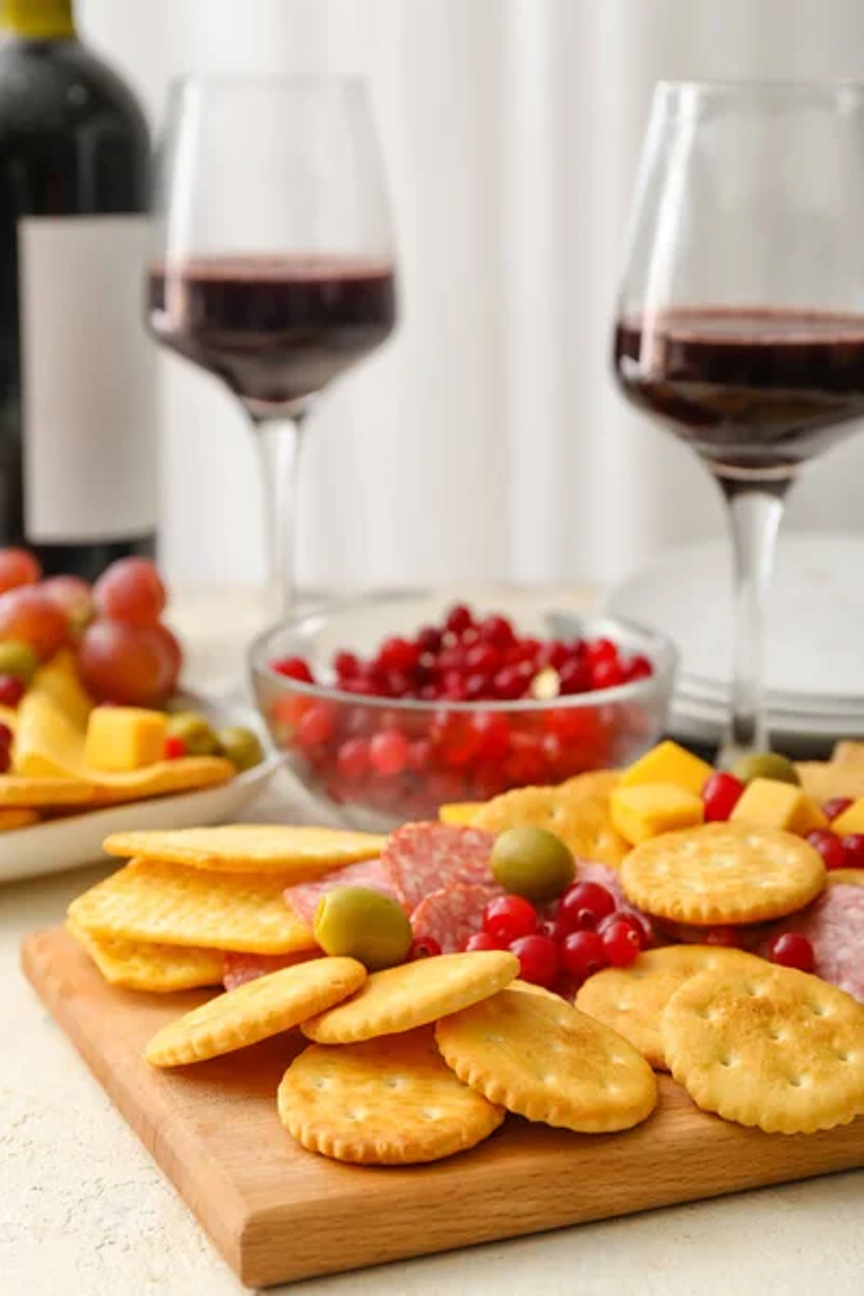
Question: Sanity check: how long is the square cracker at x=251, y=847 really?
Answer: I'd guess 68 millimeters.

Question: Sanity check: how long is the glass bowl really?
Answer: I'd guess 114 millimeters.

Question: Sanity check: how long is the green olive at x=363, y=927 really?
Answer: I'd guess 23 millimeters.

